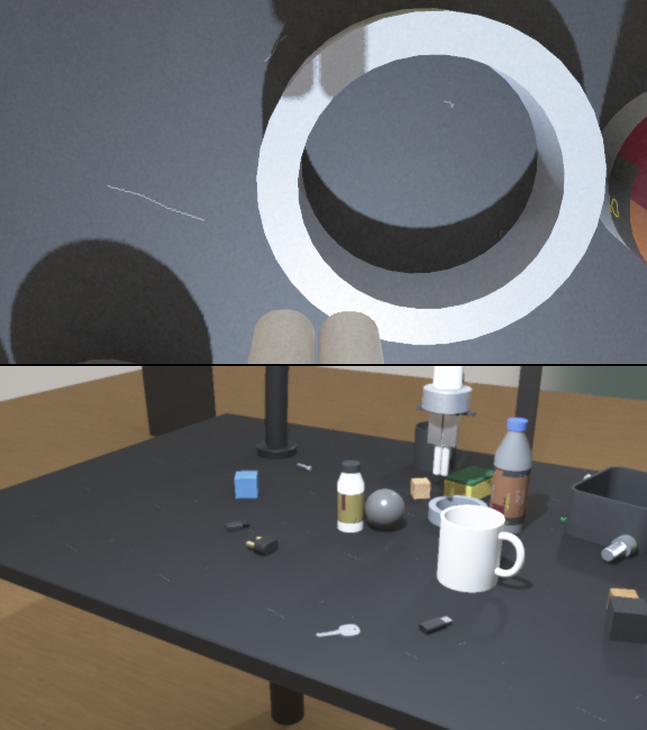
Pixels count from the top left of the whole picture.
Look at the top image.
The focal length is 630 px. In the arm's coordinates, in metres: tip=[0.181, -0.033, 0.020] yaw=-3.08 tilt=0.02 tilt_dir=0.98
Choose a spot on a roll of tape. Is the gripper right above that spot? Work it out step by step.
Roll of tape: pixel (492, 273)
Going straight down, the gripper lands at: (323, 201)
Error right in the image ≈ 0.053 m
Error up in the image ≈ -0.016 m
Image right, in the arm's axes = (cos(yaw), sin(yaw)) = (cos(-3.08), sin(-3.08)) = (-0.998, -0.062)
Image up, in the arm's axes = (-sin(yaw), cos(yaw)) = (0.062, -0.998)
Move = error right × image right + error up × image up = 0.053 × (-0.998, -0.062) + (-0.016) × (0.062, -0.998) = (-0.054, 0.013) m
Goal = tip + move = (0.181, -0.033) + (-0.054, 0.013) = (0.127, -0.020) m
Distance to move = √((-0.054)² + 0.013²) = 0.056 m
Lined up (within 0.02 m)? 0.056 ≥ 0.02, so no
